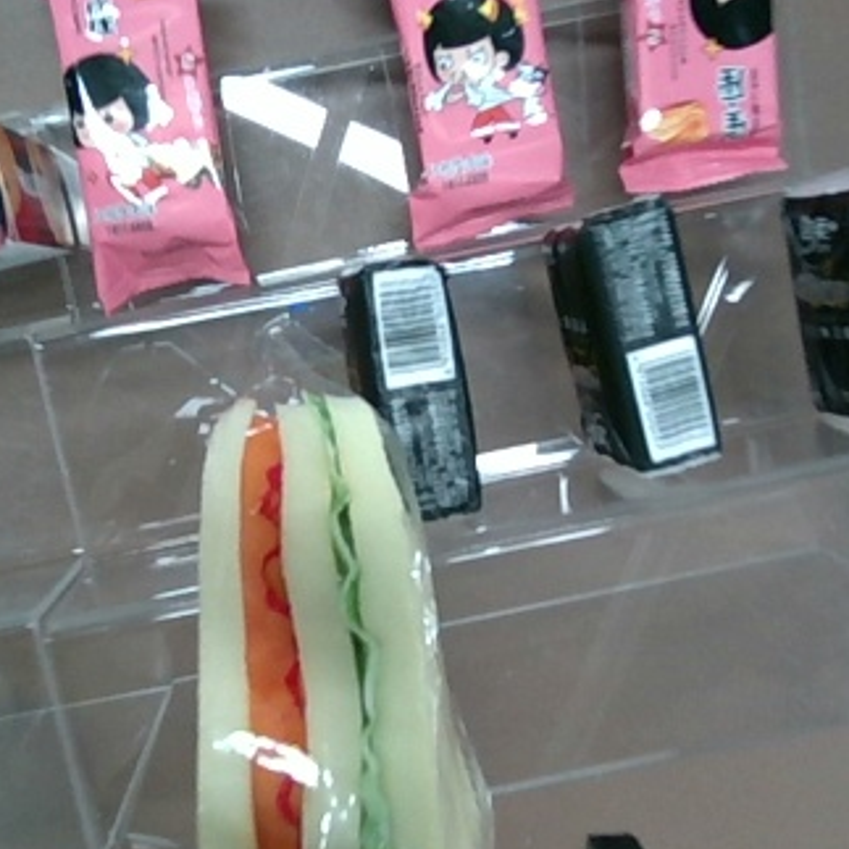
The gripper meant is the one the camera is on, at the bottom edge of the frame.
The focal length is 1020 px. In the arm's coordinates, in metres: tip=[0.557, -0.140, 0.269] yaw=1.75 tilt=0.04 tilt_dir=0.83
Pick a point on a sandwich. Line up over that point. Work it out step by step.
Sandwich: at (340, 787)
Going straight down, the gripper lands at: (309, 701)
Offset right in the image ≈ 0.006 m
Offset up in the image ≈ -0.015 m
Image right, in the arm's axes = (cos(yaw), sin(yaw)) = (cos(1.75), sin(1.75)) = (-0.178, 0.984)
Image up, in the arm's axes = (-sin(yaw), cos(yaw)) = (-0.984, -0.178)
Move = offset right · image right + offset up · image up = 0.006 · (-0.178, 0.984) + (-0.015) · (-0.984, -0.178) = (0.014, 0.009) m
Goal = tip + move = (0.557, -0.140) + (0.014, 0.009) = (0.571, -0.131) m
Length of the move = √(0.014² + 0.009²) = 0.017 m
Lined up to begin with (within 0.02 m)? 0.017 < 0.02, so yes
